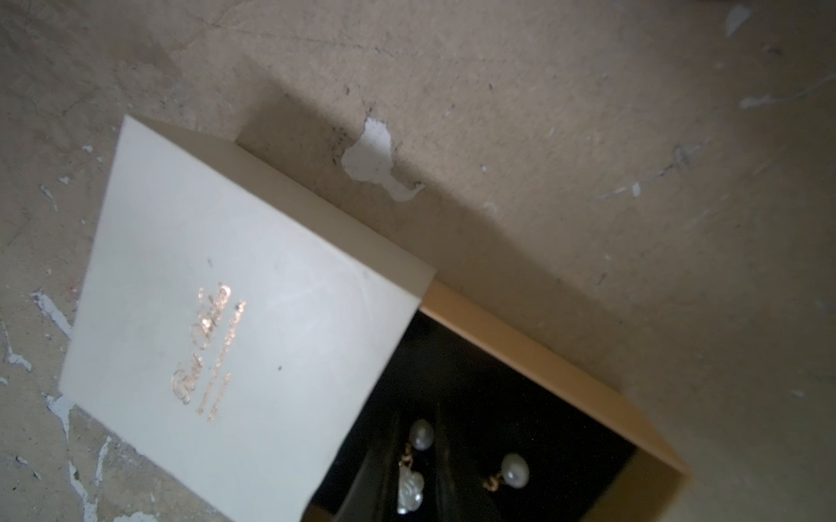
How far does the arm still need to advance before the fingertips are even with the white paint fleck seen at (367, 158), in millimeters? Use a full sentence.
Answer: The along-axis distance from the fingertips to the white paint fleck seen at (367, 158) works out to 46mm.
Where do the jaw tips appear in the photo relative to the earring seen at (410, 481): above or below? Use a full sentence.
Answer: The jaw tips appear above the earring seen at (410, 481) in the photo.
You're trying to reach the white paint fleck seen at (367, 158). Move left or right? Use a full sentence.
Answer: Relative to the end effector, the white paint fleck seen at (367, 158) falls on the left.
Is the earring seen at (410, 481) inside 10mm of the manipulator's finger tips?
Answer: no
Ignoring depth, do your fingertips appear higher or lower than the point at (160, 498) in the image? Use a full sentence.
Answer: The fingertips are higher in the image.
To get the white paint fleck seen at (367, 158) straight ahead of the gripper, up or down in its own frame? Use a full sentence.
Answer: In gripper coordinates, the vertical direction toward the white paint fleck seen at (367, 158) is up.
